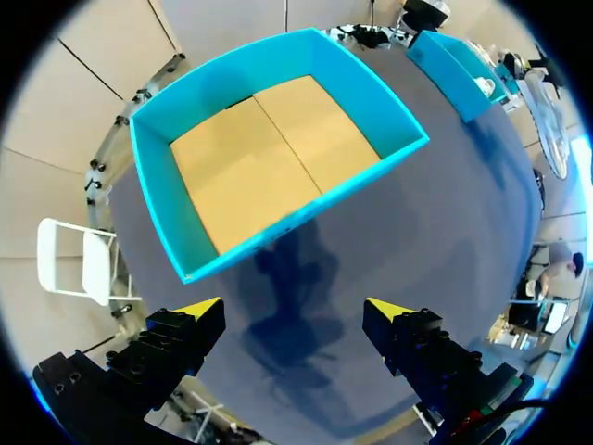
range to point (354, 260)	33.8 centimeters
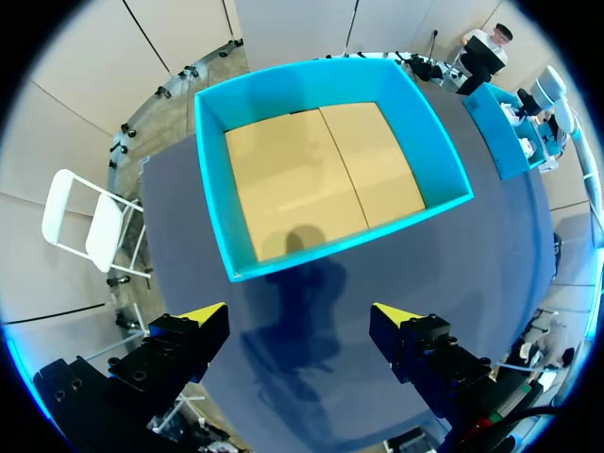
range to point (340, 314)	34.3 centimeters
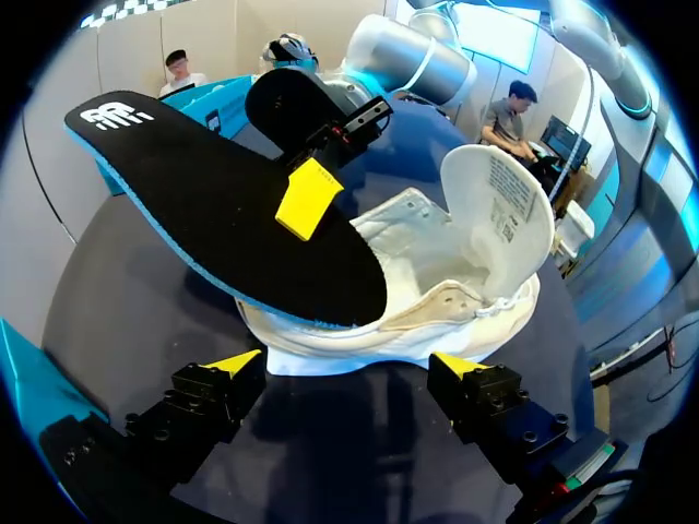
range to point (356, 206)	31.0 centimeters
